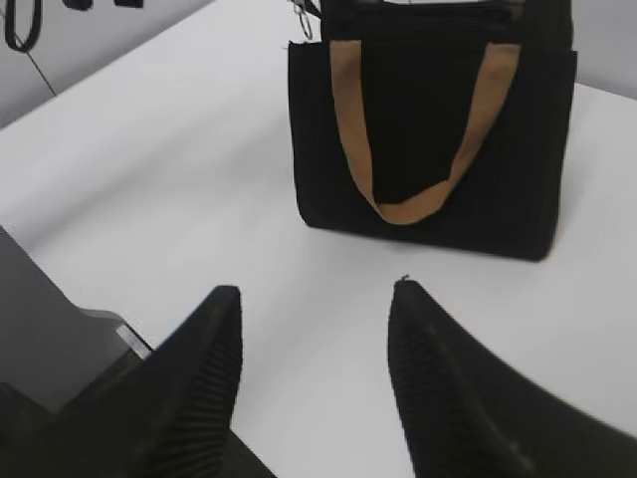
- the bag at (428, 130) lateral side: right
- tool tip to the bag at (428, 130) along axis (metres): 0.279
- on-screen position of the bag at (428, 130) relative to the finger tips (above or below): above
